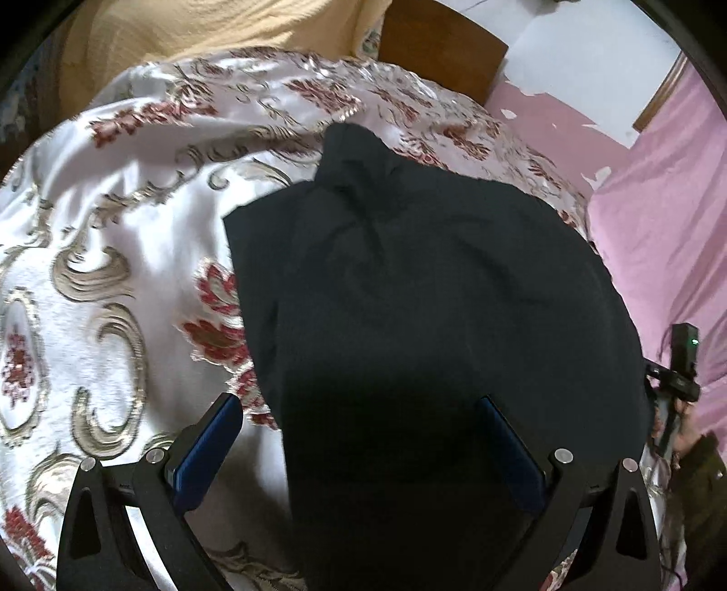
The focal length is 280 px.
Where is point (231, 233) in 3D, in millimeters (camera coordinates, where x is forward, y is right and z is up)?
(152, -78, 50)

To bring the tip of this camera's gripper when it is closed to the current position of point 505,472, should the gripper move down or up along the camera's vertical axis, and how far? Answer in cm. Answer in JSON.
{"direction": "down", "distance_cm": 2.1}

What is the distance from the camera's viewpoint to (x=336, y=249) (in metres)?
0.14

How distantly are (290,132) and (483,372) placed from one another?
26.9 centimetres

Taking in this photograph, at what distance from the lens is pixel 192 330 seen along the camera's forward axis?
0.13 meters

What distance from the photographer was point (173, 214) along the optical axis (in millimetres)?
156

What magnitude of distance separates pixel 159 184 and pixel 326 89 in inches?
14.21

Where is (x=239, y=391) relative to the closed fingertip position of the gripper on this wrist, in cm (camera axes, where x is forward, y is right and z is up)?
(0.3, -6.2, -0.4)

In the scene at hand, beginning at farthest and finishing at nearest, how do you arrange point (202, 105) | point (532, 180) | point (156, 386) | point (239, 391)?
1. point (532, 180)
2. point (202, 105)
3. point (239, 391)
4. point (156, 386)

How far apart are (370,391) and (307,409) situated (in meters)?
0.03

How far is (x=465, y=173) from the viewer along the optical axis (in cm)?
40.2

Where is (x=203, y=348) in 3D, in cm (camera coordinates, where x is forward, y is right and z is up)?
(12.8, -8.0, -1.6)

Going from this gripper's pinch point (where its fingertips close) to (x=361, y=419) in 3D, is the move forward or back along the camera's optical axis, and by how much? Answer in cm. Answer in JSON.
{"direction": "back", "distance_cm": 2.3}

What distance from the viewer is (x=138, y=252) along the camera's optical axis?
0.417ft

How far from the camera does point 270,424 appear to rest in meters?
0.13

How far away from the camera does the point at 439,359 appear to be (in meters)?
0.12

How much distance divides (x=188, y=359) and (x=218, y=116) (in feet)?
0.80

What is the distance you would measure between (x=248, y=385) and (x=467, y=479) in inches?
4.56

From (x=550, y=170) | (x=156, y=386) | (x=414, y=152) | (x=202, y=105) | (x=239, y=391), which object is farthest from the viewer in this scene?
(x=550, y=170)

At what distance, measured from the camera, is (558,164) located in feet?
2.83

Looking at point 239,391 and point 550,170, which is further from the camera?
point 550,170

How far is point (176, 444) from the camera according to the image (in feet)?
0.22

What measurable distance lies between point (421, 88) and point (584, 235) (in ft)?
2.75

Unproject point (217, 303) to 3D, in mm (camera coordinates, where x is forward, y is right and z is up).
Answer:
(147, -82, 7)

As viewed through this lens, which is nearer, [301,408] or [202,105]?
[301,408]

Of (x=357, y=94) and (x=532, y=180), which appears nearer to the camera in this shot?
(x=357, y=94)

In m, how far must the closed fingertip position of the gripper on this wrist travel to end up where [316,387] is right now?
0.03
